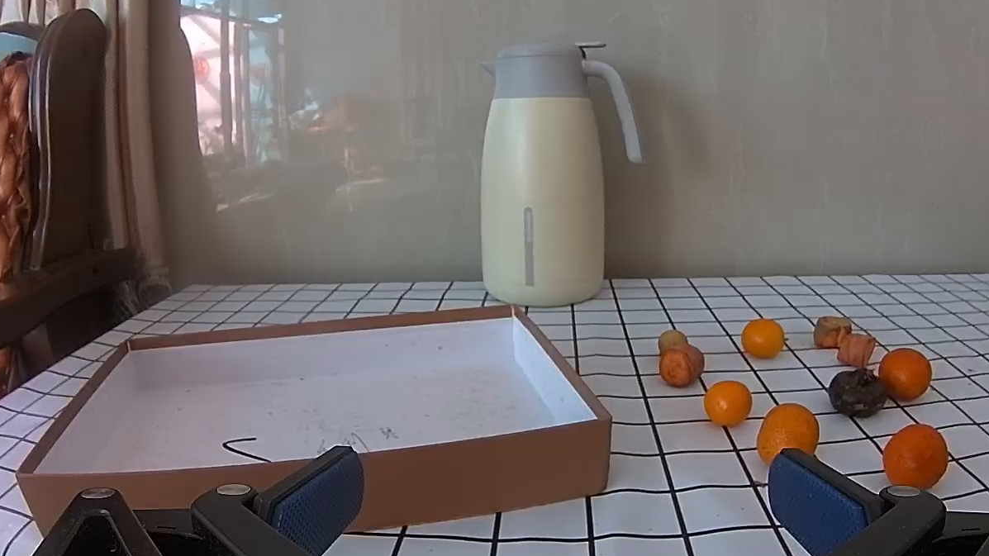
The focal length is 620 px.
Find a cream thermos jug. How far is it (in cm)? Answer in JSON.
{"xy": [543, 186], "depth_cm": 60.5}
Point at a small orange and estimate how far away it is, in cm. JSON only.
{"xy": [915, 454], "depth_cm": 29.2}
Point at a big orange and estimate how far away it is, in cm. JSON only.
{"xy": [791, 425], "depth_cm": 32.8}
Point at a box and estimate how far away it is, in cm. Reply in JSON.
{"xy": [465, 413], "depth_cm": 41.2}
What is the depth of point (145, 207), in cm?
70.0
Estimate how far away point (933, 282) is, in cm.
72.1
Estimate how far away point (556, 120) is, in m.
0.60
